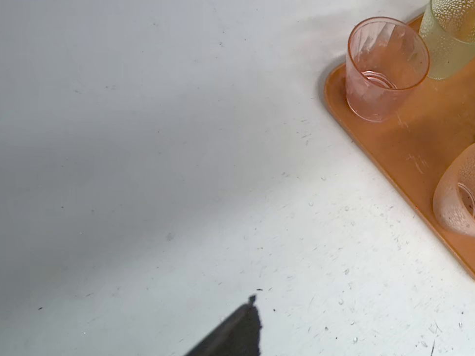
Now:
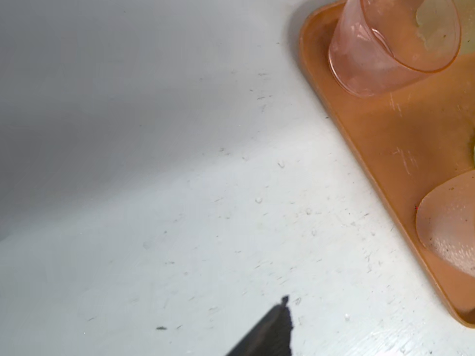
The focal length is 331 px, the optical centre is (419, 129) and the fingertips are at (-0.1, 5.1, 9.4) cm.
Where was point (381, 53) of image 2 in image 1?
[374, 87]
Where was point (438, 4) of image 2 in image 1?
[414, 42]
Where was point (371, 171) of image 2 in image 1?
[390, 175]
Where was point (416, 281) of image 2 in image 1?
[440, 256]
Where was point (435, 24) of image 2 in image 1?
[415, 57]
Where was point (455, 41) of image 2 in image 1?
[426, 65]
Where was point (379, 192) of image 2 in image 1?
[398, 190]
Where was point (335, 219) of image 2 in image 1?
[367, 212]
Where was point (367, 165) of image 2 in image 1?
[386, 171]
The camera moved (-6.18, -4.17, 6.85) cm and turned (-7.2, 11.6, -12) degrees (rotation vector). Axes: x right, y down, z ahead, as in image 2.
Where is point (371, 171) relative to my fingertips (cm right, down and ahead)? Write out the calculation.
Match in image 1: (390, 175)
Lens distortion: small
Without the rotation = (390, 175) rotated by (7.2, -11.6, 12) degrees = (316, 120)
Disparity in x = 316 - 371 = -55 px
Pixels from centre = 316 - 419 = -103 px
Depth = (focal length * move right - pixels from centre * move ahead) / disparity = (331 * (-6.18) - (-103) * 6.85) / (-55) = (-2045.58 - (-705.55)) / (-55) = -1340.03 / (-55) = 24.4 cm
Right of the camera ≈ -3.6 cm
Down from the camera ≈ 2.9 cm
From the fingertips = (right, down, depth) - fingertips = (-3.6, 2.9, 24.4) - (-0.1, 5.1, 9.4) = (-3.5, -2.2, 15.0) cm
Between the fingers? no
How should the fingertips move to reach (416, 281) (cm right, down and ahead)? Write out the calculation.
Match in image 1: (440, 256)
Lens distortion: small
Without the rotation = (440, 256) rotated by (7.2, -11.6, 12) degrees = (351, 207)
Disparity in y = 207 - 281 = -74 px
Pixels from centre = 207 - 129 = 78 px
Depth = (focal length * move down - pixels from centre * move ahead) / disparity = (331 * (-4.17) - 78 * 6.85) / (-74) = (-1380.27 - 534.3) / (-74) = -1914.57 / (-74) = 25.9 cm
Right of the camera ≈ -0.3 cm
Down from the camera ≈ 11.1 cm
From the fingertips = (right, down, depth) - fingertips = (-0.3, 11.1, 25.9) - (-0.1, 5.1, 9.4) = (-0.2, 6.0, 16.5) cm
Between the fingers? no
